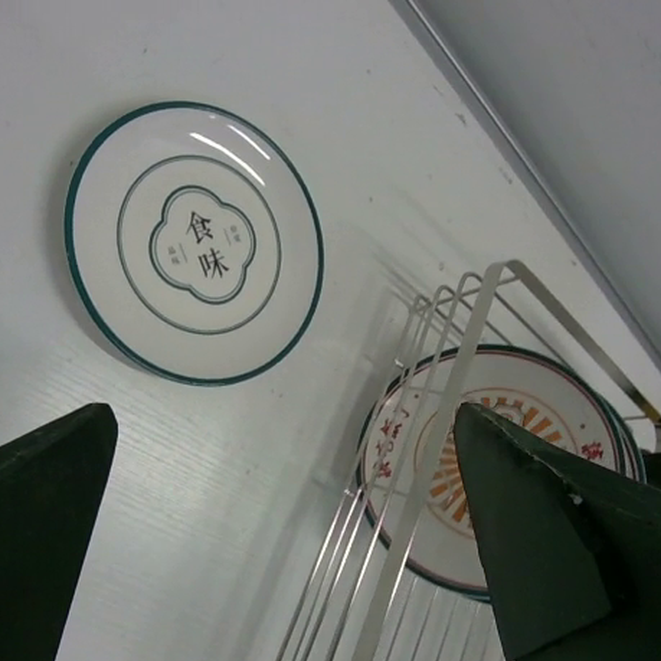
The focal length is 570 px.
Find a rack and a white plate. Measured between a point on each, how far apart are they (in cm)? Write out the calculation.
Rack: at (425, 647), depth: about 47.7 cm
White plate: at (195, 236), depth: about 37.0 cm
Difference across the image: about 37.2 cm
Depth difference = 47.7 - 37.0 = 10.7 cm
Total distance = sqrt(difference across the image^2 + depth difference^2) = sqrt(37.2^2 + 10.7^2) = 38.7 cm
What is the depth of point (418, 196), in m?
0.498
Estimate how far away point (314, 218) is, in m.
0.417
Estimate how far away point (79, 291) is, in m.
0.318
